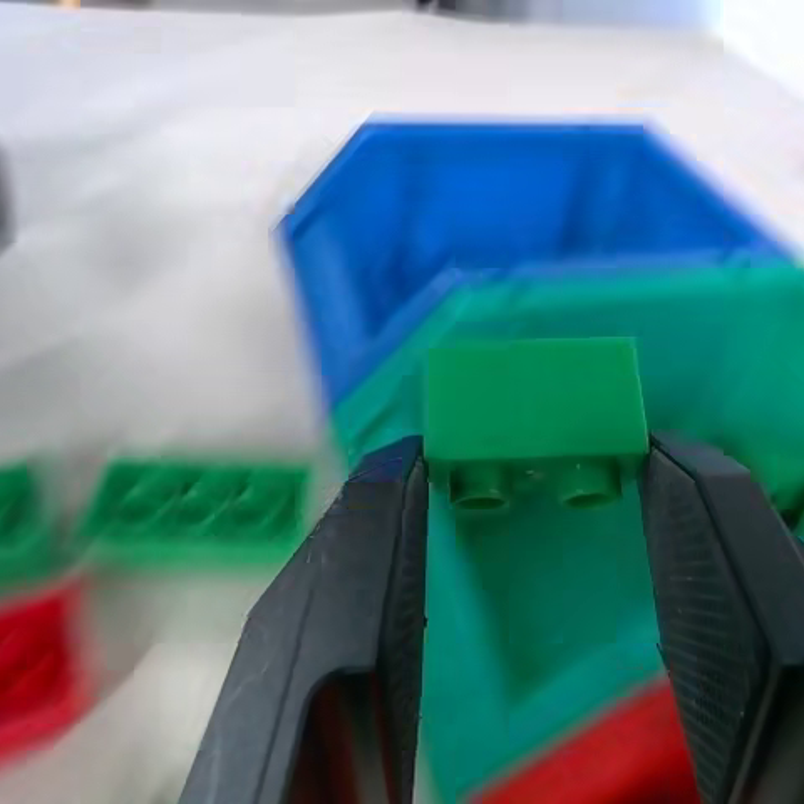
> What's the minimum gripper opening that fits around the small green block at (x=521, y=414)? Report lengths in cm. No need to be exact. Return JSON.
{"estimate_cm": 2}
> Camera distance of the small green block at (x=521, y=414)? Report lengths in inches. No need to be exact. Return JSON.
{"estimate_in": 4}
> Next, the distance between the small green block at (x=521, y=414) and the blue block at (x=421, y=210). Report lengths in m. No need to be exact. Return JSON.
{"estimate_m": 0.22}
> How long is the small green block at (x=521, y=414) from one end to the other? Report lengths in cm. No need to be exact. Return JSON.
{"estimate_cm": 3}
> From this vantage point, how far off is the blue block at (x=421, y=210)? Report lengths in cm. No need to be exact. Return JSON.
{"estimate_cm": 29}
